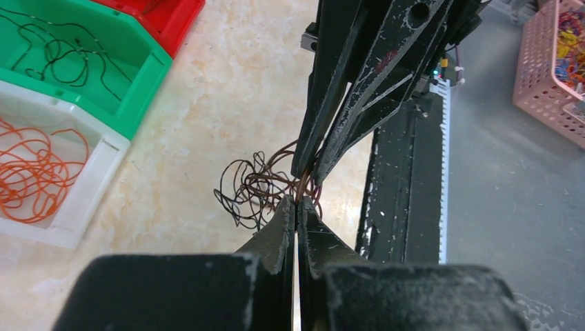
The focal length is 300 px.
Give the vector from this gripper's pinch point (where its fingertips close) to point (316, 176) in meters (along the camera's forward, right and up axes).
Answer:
(-0.012, 0.009, 0.014)

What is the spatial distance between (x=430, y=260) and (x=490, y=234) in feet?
0.413

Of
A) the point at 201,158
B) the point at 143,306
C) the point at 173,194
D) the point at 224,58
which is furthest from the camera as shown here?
the point at 224,58

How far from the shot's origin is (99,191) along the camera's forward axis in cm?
29.7

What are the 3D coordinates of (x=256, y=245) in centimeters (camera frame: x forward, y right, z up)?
(8.9, -1.2, -2.4)

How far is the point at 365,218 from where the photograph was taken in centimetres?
40.6

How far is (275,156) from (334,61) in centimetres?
27.2

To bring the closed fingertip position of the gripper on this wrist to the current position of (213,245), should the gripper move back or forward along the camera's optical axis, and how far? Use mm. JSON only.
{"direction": "forward", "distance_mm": 190}

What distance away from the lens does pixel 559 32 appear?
2.043 feet

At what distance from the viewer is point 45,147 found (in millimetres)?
321

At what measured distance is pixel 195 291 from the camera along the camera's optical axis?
0.107 feet

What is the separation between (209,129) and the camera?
0.388 metres

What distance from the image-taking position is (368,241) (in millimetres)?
394

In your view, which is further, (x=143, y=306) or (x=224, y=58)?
(x=224, y=58)

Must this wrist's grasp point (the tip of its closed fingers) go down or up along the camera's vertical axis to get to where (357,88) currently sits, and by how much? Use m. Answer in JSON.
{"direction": "up", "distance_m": 0.051}

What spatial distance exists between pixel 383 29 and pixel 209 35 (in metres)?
0.389

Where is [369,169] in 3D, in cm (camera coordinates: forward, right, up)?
(44.0, 10.6, -0.6)

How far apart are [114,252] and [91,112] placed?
0.144 meters

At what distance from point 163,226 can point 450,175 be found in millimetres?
419

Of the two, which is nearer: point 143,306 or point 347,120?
point 143,306

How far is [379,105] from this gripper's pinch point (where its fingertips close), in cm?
7.2

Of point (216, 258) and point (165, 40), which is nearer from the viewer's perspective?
point (216, 258)

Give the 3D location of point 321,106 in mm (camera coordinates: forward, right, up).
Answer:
(129, 10, 26)

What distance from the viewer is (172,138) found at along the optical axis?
370 millimetres

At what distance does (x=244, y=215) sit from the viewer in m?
0.362

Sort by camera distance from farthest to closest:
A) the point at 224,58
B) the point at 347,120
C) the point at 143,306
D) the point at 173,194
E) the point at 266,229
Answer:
the point at 224,58 → the point at 173,194 → the point at 347,120 → the point at 266,229 → the point at 143,306

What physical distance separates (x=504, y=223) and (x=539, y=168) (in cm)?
15.7
